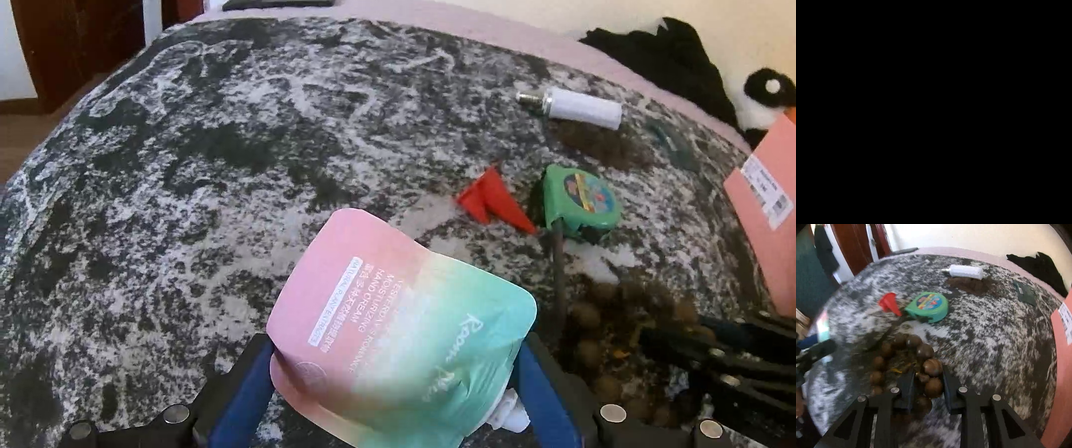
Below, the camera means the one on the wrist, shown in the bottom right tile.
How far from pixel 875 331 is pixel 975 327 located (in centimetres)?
15.9

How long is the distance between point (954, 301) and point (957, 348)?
0.292 feet

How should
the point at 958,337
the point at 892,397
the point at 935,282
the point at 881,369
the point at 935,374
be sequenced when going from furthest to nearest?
the point at 935,282
the point at 958,337
the point at 881,369
the point at 935,374
the point at 892,397

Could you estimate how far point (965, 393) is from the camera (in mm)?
73

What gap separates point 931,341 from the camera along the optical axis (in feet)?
0.50

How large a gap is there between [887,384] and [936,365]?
0.07 m

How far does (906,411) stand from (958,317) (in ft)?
0.47

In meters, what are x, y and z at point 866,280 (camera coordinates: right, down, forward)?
(-0.224, -0.190, 0.295)

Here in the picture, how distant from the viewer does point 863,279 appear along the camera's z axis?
1.008ft

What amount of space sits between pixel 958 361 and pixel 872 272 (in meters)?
0.42

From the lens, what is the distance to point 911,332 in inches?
6.39

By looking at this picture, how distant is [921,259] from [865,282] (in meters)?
0.20

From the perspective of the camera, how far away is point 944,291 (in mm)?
207

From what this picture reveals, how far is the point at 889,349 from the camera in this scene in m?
0.14

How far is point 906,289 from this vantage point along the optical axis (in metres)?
0.22

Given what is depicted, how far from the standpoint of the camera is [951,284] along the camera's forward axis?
0.22 metres

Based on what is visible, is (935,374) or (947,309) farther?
(947,309)

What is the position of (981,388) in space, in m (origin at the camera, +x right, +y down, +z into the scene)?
(0.056, 0.060, 0.113)

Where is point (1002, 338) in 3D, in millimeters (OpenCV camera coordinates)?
(102, 2, 143)

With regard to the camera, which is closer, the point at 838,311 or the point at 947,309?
the point at 947,309

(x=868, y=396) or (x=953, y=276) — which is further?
(x=953, y=276)

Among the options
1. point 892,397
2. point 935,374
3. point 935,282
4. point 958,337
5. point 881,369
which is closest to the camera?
point 892,397

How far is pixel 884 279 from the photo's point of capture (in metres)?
0.27
